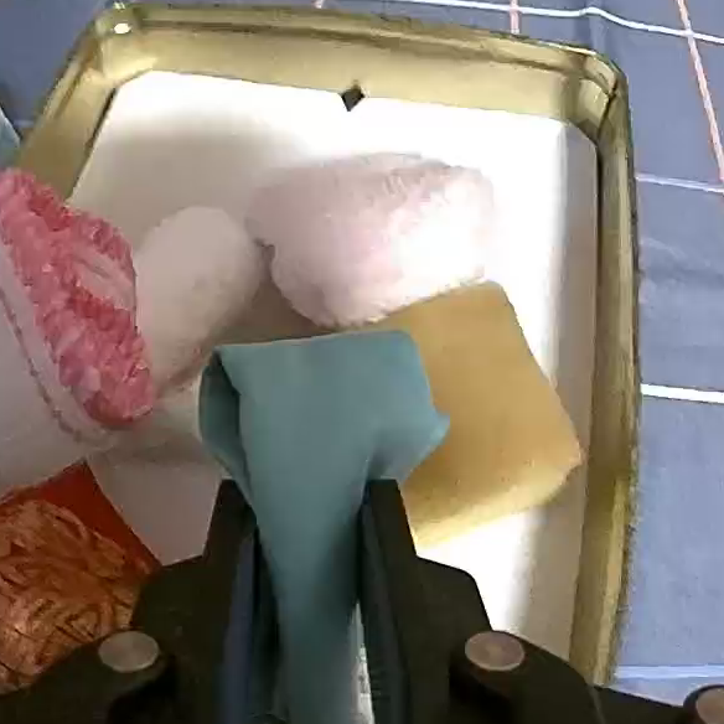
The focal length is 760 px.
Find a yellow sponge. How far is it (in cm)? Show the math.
Pixel: (489, 432)
Opposite edges: (429, 298), (507, 517)
Apparent size = √((507 - 429)² + (517 - 298)²) = 232 px
Physical size ≈ 6.2 cm
Distance from the camera = focal length · physical size / apparent size = 760 · 6.2 / 232 = 20.3 cm
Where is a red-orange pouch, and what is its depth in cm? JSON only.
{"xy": [32, 569], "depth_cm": 17.8}
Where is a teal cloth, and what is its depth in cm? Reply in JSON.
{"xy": [317, 432], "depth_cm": 11.5}
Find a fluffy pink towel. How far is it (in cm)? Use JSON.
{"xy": [378, 233], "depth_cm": 20.5}
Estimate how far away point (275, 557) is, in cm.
10.5
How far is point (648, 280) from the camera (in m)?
0.256
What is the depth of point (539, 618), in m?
0.200
